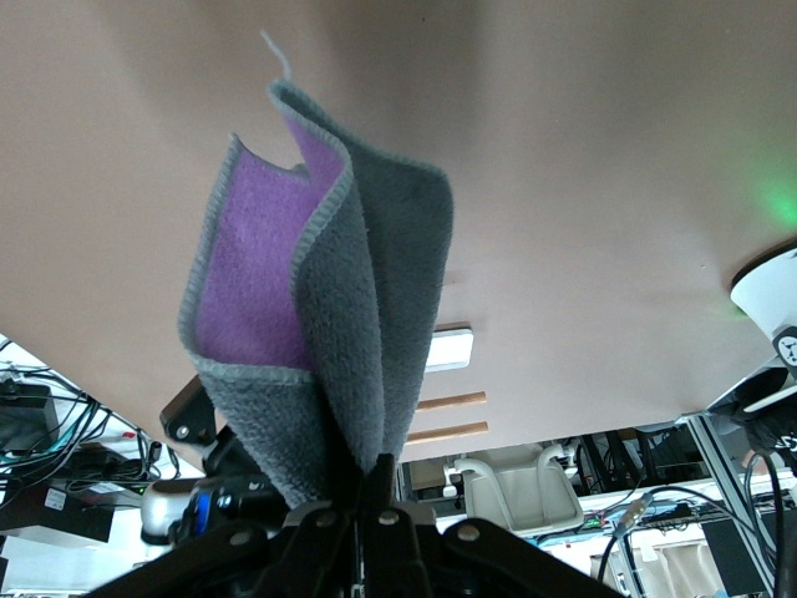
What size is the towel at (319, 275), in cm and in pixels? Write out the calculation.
Real size ~ 12.5 cm
Edges: (267, 474), (355, 138)
Apparent size = sqrt((355 - 267)**2 + (474 - 138)**2) = 347 px
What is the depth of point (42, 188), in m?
0.41
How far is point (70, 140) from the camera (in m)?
0.37
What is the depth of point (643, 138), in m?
0.44
